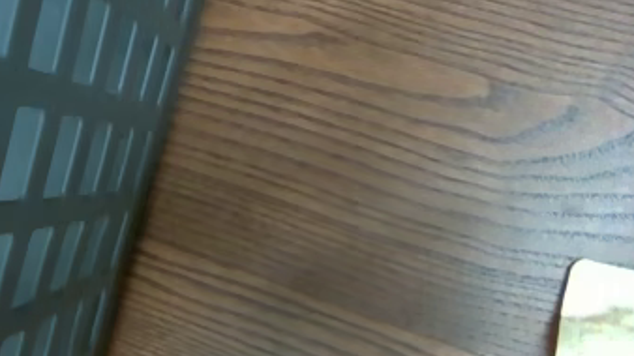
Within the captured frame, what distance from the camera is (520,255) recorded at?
0.277 metres

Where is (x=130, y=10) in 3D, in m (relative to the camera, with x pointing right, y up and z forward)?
(-0.064, 0.057, 0.212)

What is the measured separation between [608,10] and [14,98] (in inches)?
9.58

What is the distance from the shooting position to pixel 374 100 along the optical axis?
28.9 cm

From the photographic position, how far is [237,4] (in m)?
0.301

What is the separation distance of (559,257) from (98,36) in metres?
0.211

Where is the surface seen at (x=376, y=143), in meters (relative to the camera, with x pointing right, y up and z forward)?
(0.027, 0.016, 0.289)

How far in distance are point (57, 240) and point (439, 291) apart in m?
0.168

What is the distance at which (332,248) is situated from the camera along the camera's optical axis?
11.43 inches

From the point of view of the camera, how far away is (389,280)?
286mm

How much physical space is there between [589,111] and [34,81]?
0.226m

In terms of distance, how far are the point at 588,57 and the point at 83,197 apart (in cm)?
21.9

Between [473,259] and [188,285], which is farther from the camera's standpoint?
[188,285]

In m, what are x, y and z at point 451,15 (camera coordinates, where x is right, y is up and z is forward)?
(0.061, 0.073, 0.285)

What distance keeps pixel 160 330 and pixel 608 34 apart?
0.826 feet

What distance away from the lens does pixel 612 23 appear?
0.901 feet

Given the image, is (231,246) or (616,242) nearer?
(616,242)

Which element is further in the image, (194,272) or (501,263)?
(194,272)

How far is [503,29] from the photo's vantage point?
281 millimetres

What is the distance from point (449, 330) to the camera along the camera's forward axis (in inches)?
11.06

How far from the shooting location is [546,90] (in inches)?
10.93
